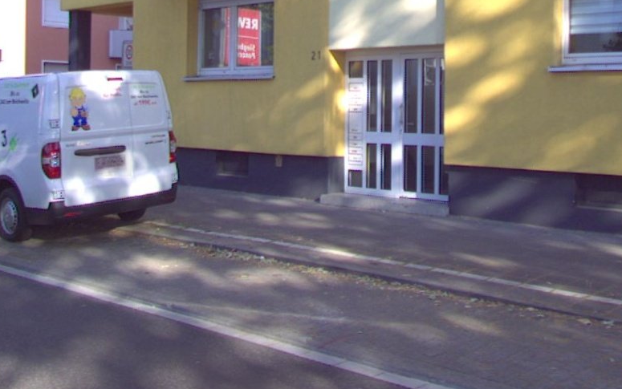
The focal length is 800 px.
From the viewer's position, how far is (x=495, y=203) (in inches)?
387

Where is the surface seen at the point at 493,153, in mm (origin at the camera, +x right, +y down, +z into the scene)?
(2195, -483, 9598)

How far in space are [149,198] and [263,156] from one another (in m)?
3.33

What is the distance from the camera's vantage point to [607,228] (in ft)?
28.9

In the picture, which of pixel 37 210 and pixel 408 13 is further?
pixel 408 13

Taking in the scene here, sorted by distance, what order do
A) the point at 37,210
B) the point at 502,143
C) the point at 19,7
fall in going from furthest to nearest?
the point at 19,7
the point at 502,143
the point at 37,210

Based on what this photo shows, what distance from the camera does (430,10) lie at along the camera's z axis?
1014cm

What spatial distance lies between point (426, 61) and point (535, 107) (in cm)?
210

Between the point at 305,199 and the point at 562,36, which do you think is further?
the point at 305,199

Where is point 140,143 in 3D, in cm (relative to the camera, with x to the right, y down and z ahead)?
(-197, -58, 931)

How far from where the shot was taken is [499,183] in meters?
9.71

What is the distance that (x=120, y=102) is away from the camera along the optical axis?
29.9 feet

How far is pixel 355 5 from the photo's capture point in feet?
36.0

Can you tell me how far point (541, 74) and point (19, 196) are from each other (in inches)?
237

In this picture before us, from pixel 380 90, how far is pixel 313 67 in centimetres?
106

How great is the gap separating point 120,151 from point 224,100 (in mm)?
3856

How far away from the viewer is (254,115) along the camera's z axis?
12.4 meters

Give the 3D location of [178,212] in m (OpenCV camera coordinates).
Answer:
(-1.80, 0.23, 11.02)

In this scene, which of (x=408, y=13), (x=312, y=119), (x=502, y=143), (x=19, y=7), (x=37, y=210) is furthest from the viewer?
(x=19, y=7)

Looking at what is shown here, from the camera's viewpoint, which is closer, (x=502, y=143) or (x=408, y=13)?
(x=502, y=143)

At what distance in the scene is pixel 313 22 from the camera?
1142cm

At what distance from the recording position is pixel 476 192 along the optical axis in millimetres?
9928

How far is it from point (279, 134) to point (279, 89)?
0.65 m
